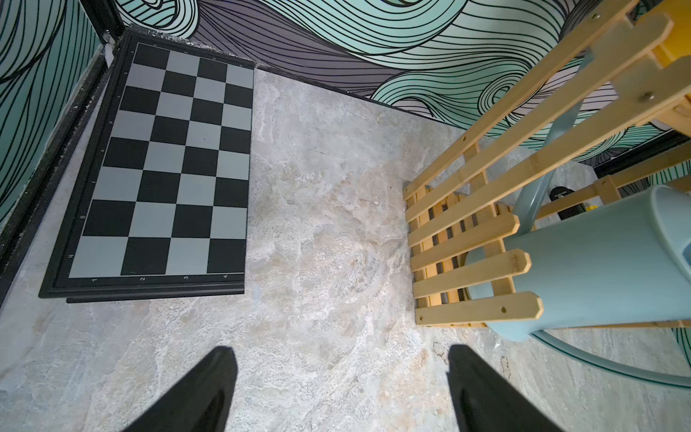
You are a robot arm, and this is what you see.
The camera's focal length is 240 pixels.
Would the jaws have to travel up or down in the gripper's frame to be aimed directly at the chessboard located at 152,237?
down
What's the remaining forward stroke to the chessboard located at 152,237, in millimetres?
147 millimetres
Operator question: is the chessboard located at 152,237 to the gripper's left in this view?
yes
